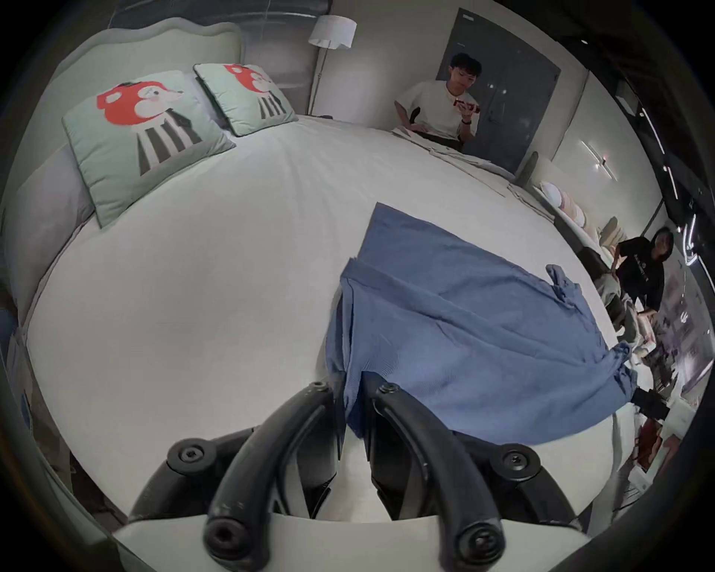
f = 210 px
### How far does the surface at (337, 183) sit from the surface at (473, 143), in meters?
2.725 m.

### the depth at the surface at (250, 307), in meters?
0.192 m.

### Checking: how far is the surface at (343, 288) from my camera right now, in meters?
0.217 m.

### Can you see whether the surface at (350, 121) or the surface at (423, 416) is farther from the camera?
The surface at (350, 121).

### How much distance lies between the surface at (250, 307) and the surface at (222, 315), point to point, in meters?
0.030 m.

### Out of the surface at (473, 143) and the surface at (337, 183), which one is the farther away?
The surface at (473, 143).

